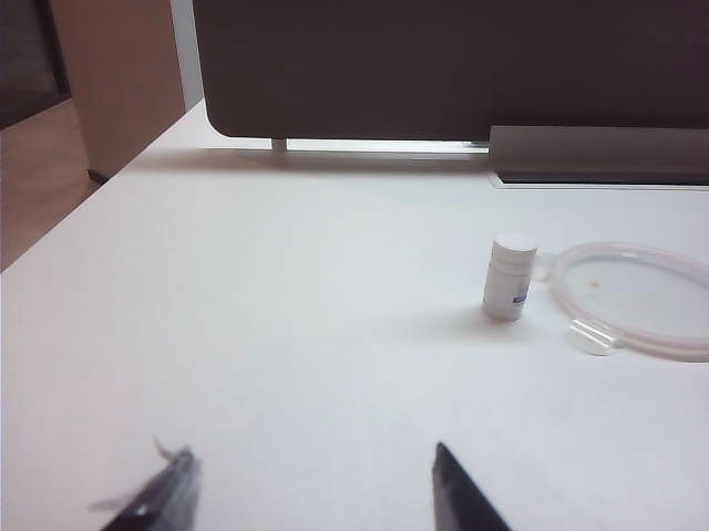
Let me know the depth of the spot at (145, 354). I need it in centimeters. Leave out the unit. 36
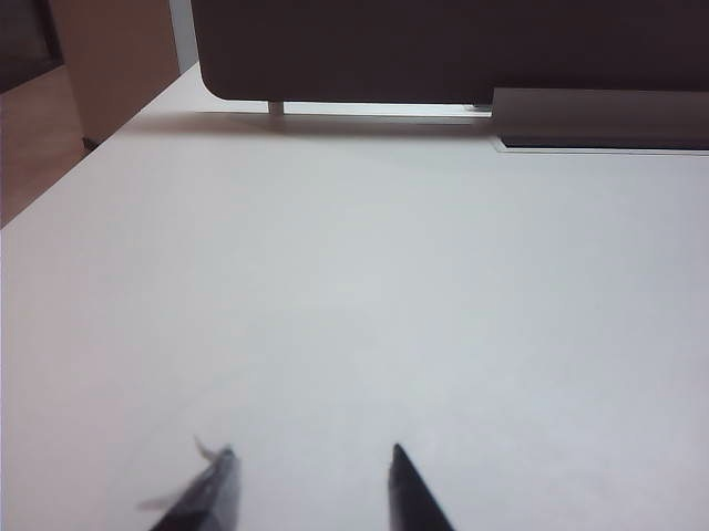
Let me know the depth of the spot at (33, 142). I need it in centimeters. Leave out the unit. 280
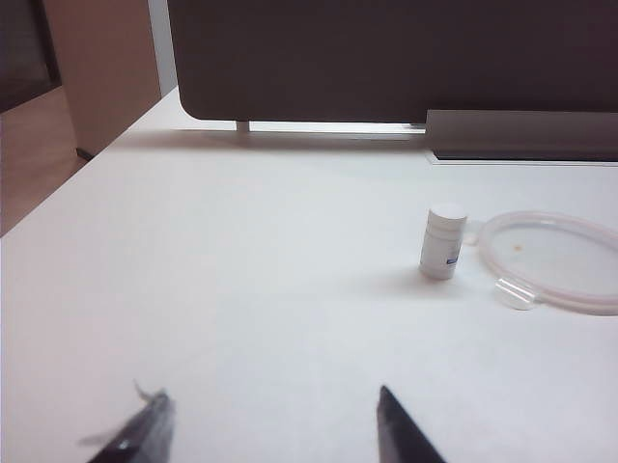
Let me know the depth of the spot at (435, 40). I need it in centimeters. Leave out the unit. 69
